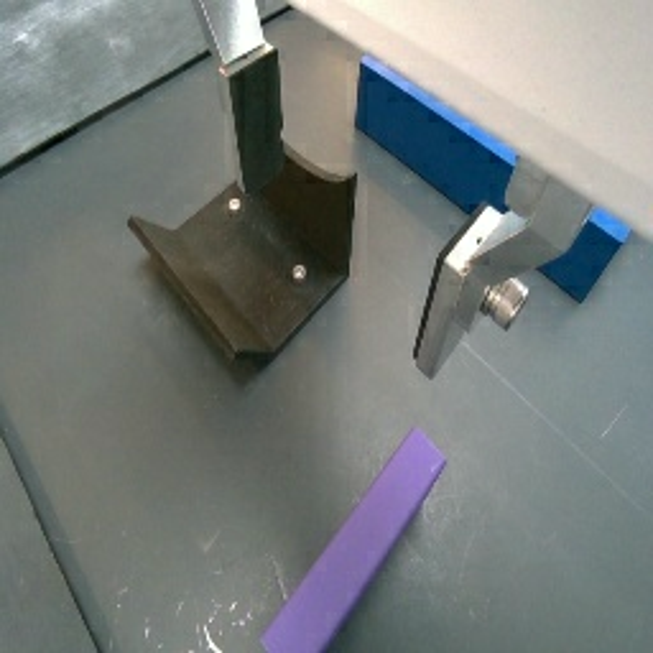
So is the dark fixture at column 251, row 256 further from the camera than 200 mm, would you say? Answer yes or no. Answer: Yes.
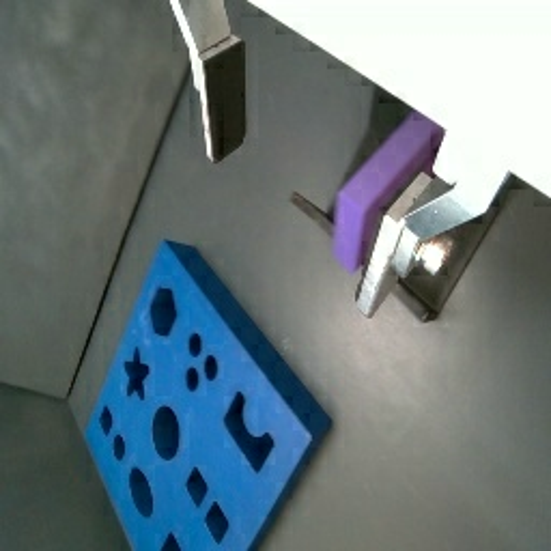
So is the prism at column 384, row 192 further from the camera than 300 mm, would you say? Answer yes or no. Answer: No.
